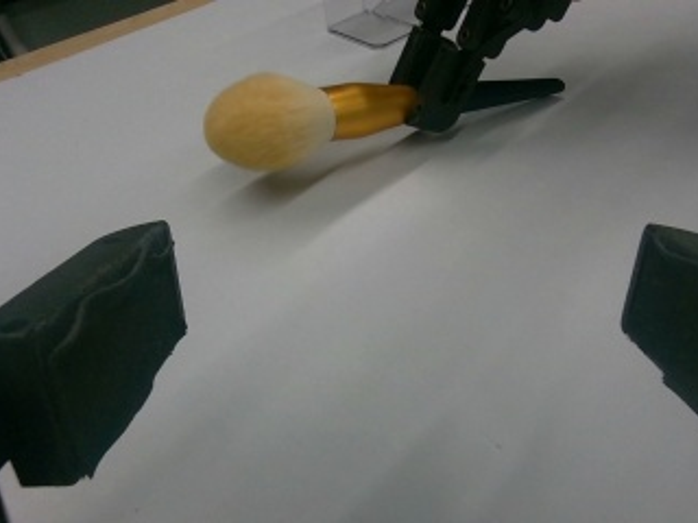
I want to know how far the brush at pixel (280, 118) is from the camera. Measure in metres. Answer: About 0.193 metres from the camera.
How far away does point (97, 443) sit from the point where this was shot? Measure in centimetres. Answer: Approximately 6.7 centimetres.
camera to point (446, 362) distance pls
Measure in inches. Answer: 6.3 inches, roughly.
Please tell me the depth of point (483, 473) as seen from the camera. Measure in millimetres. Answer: It's roughly 134 millimetres from the lens.
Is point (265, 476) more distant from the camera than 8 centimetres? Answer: yep
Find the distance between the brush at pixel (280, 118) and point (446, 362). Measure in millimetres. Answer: It comes to 115 millimetres.
